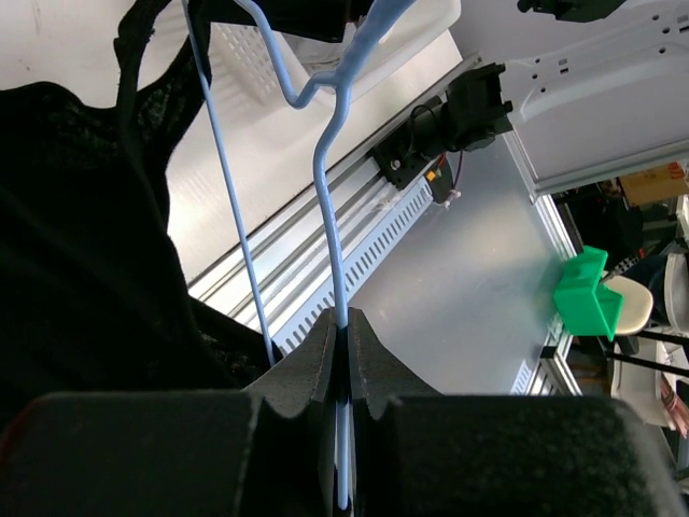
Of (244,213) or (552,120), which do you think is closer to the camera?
(244,213)

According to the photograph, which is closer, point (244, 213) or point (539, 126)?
point (244, 213)

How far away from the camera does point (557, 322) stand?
843 millimetres

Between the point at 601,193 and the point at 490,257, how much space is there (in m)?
2.029

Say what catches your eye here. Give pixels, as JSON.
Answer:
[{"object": "light blue wire hanger", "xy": [335, 257]}]

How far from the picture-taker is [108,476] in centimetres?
3.0

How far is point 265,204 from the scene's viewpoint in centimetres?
43.4

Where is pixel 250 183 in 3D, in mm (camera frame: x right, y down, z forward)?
(-97, -82, 426)

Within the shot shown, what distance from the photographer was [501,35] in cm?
74.3

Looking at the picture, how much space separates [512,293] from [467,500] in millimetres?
773

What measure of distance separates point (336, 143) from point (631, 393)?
2.081 m

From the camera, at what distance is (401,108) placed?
609 millimetres

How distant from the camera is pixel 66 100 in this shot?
0.322 meters

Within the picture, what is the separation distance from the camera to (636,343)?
168.8 cm

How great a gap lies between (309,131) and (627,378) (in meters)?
2.121

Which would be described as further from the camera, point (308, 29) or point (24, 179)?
point (24, 179)

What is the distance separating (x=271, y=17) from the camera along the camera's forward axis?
0.235 meters

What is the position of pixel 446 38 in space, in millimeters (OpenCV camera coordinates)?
(170, -389, 719)
